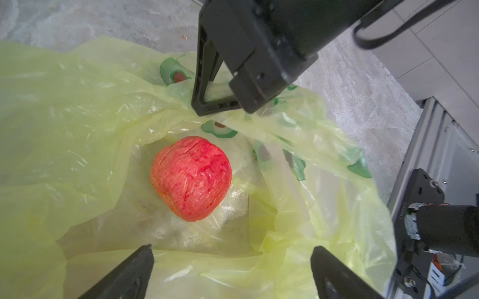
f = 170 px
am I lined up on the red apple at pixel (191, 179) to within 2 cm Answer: no
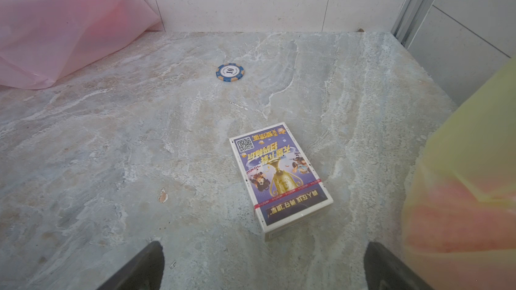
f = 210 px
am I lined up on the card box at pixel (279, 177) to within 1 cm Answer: no
